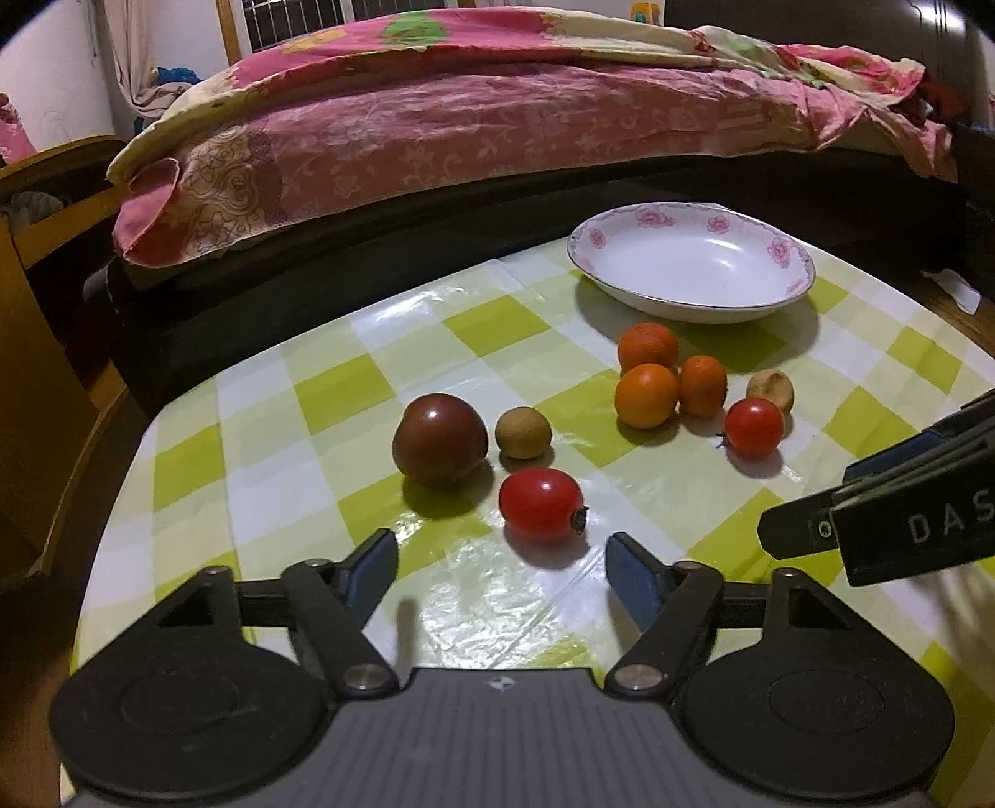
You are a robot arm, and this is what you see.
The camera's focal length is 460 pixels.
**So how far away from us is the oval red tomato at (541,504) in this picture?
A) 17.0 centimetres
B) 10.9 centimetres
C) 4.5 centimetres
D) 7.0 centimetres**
A

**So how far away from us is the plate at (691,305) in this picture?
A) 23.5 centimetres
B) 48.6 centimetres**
A

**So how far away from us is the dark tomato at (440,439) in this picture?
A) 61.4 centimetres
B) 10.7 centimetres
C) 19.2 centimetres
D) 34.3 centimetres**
C

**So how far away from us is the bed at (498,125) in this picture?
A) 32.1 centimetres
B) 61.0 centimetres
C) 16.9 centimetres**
A

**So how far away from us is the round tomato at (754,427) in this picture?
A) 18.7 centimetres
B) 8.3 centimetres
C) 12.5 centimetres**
A

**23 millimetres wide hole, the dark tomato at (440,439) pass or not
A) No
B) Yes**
A

